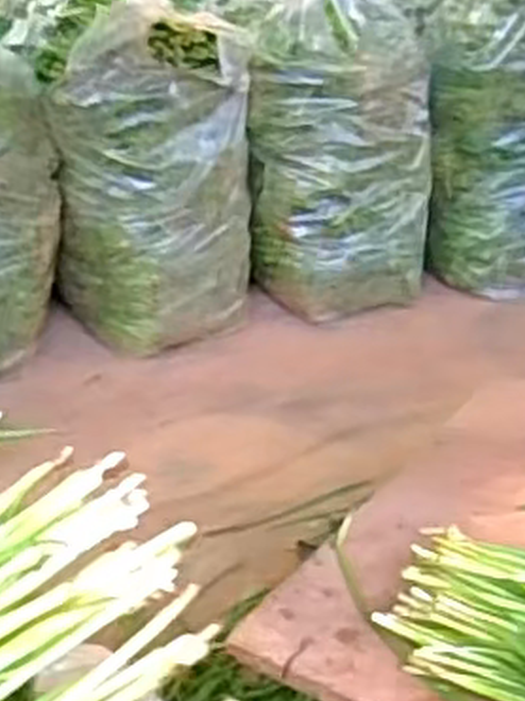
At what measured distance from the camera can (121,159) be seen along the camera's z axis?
152.6 centimetres

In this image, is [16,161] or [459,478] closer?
[459,478]

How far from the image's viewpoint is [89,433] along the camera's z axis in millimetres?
1516

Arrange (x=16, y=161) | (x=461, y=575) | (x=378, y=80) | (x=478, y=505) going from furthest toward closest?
(x=378, y=80), (x=16, y=161), (x=478, y=505), (x=461, y=575)

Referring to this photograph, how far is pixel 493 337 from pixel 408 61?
45.9cm

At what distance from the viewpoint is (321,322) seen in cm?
176.6

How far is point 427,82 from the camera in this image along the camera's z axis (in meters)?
1.736

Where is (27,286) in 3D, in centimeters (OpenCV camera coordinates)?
(-34.1, -9.2, 156.1)

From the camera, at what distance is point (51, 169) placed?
60.95 inches

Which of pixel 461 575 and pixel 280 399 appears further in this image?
pixel 280 399

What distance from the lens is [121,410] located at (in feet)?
5.139

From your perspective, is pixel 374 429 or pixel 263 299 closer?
pixel 374 429

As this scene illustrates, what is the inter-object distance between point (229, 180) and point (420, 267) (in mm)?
383

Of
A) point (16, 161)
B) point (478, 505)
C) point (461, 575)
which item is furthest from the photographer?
point (16, 161)

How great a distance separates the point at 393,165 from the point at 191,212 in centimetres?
35.0

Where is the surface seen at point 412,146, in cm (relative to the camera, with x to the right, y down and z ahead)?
(23.9, -32.3, 171.1)

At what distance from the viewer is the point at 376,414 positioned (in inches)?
60.90

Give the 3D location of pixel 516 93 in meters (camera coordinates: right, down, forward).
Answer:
(0.403, -0.406, 1.708)

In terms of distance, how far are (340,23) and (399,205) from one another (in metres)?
0.294

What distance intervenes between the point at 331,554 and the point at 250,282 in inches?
41.72

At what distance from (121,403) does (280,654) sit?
985mm

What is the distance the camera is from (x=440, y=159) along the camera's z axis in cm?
178.6

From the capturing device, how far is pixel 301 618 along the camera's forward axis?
25.70 inches
